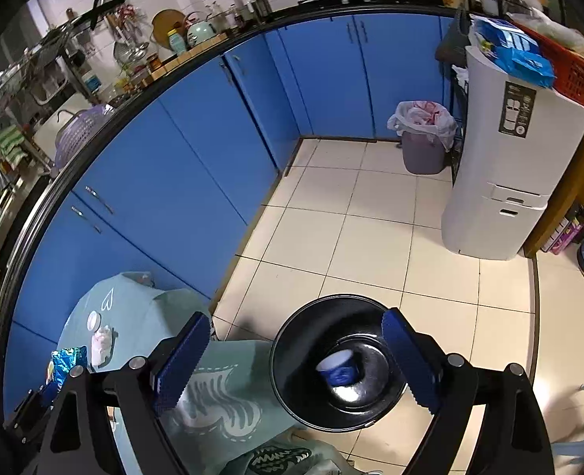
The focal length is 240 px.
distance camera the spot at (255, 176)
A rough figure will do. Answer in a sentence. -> It's roughly 1084 mm from the lens.
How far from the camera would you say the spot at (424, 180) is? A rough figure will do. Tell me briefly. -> Estimated at 1007 mm.
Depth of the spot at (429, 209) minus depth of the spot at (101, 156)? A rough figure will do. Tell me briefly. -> 462 mm more distance.
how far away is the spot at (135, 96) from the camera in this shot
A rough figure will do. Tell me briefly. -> Close to 562 mm.
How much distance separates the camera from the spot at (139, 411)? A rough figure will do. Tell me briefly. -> Roughly 45 mm.
